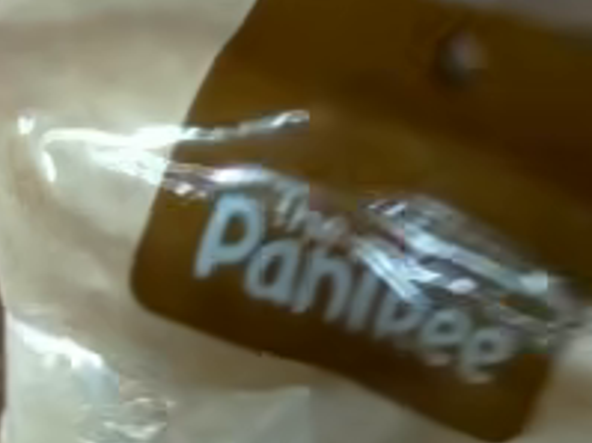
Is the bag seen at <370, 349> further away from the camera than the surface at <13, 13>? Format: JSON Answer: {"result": false}
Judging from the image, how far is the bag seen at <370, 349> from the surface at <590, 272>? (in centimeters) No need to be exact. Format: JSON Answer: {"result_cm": 3}
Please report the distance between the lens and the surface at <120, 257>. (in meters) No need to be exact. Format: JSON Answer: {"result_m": 0.15}
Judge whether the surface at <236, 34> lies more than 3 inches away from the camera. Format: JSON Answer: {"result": true}
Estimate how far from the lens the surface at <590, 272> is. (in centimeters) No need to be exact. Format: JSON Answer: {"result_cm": 14}
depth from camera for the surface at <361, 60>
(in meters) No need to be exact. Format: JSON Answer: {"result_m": 0.15}
